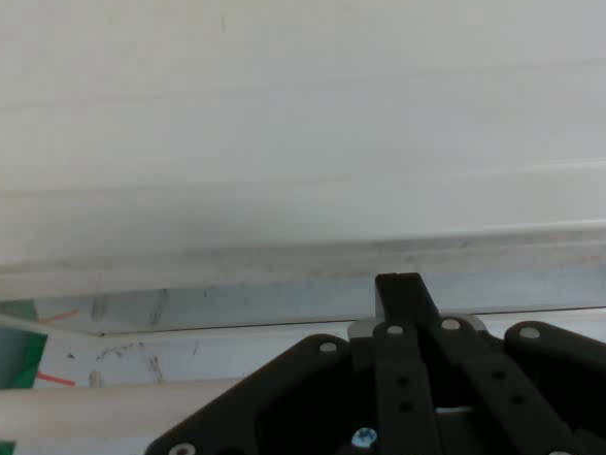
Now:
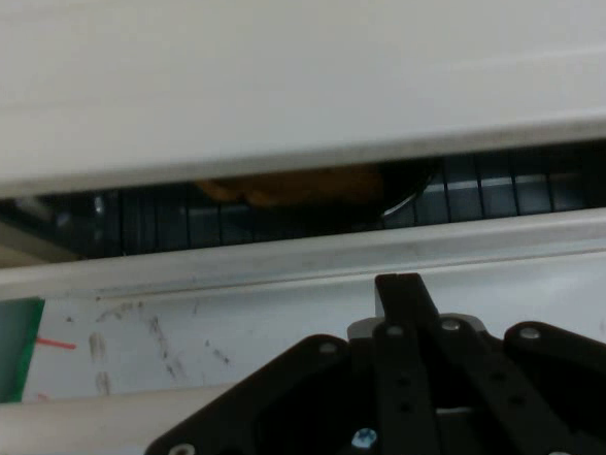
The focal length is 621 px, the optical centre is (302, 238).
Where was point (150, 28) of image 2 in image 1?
[186, 122]
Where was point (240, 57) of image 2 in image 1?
[268, 154]
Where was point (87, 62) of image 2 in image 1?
[125, 151]
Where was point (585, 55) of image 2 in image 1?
[586, 168]
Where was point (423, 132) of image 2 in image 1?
[435, 232]
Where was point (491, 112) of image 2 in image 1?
[498, 217]
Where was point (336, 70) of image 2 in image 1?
[357, 170]
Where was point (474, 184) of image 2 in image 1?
hidden
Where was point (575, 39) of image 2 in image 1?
[577, 153]
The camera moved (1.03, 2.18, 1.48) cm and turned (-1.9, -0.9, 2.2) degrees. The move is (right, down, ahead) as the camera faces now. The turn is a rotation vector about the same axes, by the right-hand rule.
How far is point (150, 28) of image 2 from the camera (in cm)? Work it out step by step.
Same point in image 1: (186, 122)
Lens distortion: small
With the camera's turn undone = (186, 122) rotated by (1.9, 0.9, -2.2) degrees = (191, 105)
Parallax in y = 105 - 28 = 77 px
Pixels from centre = 105 - 238 = -133 px
Depth = (focal length * move down - pixels from centre * move ahead) / parallax = (621 * 2.18 - (-133) * 1.48) / 77 = (1353.78 - (-196.84)) / 77 = 1550.62 / 77 = 20.1 cm
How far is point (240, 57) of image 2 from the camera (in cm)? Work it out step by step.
Same point in image 1: (268, 154)
Lens distortion: small
With the camera's turn undone = (268, 154) rotated by (1.9, 0.9, -2.2) degrees = (274, 134)
Parallax in y = 134 - 57 = 77 px
Pixels from centre = 134 - 238 = -104 px
Depth = (focal length * move down - pixels from centre * move ahead) / parallax = (621 * 2.18 - (-104) * 1.48) / 77 = (1353.78 - (-153.92)) / 77 = 1507.7 / 77 = 19.6 cm
